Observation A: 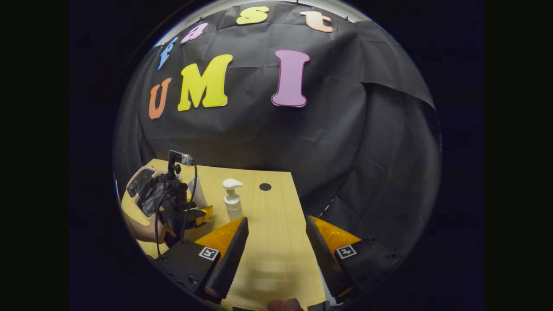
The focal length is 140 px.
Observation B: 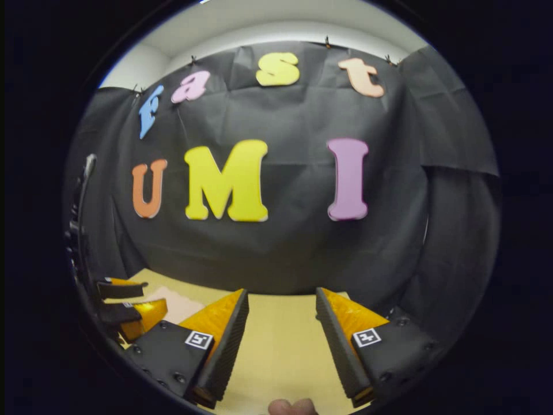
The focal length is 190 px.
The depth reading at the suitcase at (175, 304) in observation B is 62.4 cm.
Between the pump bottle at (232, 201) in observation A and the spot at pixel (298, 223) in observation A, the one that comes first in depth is the pump bottle at (232, 201) in observation A.
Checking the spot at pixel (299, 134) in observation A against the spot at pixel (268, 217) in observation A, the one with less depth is the spot at pixel (268, 217) in observation A.
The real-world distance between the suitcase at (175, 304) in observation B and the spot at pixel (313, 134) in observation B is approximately 97.0 cm.
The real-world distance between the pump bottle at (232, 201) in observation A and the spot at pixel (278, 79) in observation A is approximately 62.0 cm.
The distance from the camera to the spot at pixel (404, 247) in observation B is 69.2 cm.
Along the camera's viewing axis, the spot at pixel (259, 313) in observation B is 62.8 cm out.
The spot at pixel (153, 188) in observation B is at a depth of 80.6 cm.
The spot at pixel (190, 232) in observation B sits 77.5 cm from the camera.
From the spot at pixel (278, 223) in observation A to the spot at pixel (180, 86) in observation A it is 94.8 cm.
